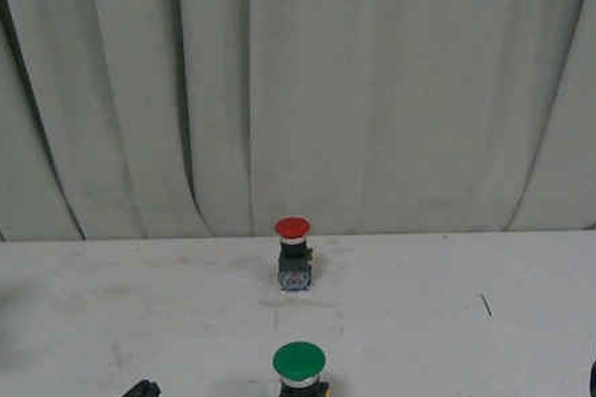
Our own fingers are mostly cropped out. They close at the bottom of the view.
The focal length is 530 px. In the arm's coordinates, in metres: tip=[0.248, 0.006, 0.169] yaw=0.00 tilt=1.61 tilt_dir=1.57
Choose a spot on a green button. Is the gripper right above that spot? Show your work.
Green button: at (300, 392)
Going straight down, the gripper lands: below the picture
Gap right in the picture ~ -0.022 m
Gap up in the picture ~ 0.222 m
Picture right, in the arm's axes = (cos(yaw), sin(yaw)) = (cos(0.00), sin(0.00)) = (1.000, 0.000)
Picture up, in the arm's axes = (-sin(yaw), cos(yaw)) = (0.000, 1.000)
Move = gap right * picture right + gap up * picture up = -0.022 * (1.000, 0.000) + 0.222 * (0.000, 1.000) = (-0.022, 0.222) m
Goal = tip + move = (0.248, 0.006) + (-0.022, 0.222) = (0.226, 0.228) m
Distance to move = sqrt((-0.022)**2 + 0.222**2) = 0.223 m
Lined up (within 0.02 m)? 0.223 >= 0.02, so no
